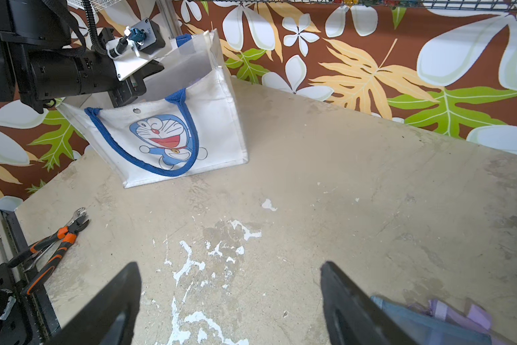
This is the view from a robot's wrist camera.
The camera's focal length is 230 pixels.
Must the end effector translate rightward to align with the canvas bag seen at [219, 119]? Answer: No
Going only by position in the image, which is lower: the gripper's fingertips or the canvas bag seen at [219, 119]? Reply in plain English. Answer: The gripper's fingertips are lower in the image.
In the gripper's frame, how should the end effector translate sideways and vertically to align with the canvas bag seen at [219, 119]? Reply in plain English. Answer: In the end effector's frame, pointing the fingers straight at the canvas bag seen at [219, 119] calls for a shift of 2.3 cm left and 6.8 cm down.
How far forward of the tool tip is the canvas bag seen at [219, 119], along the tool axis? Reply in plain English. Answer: The forward distance from the fingertips along the gripper's pointing direction to the canvas bag seen at [219, 119] is 36.0 cm.
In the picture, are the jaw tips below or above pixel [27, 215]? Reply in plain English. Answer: In the picture, the jaw tips are below pixel [27, 215].
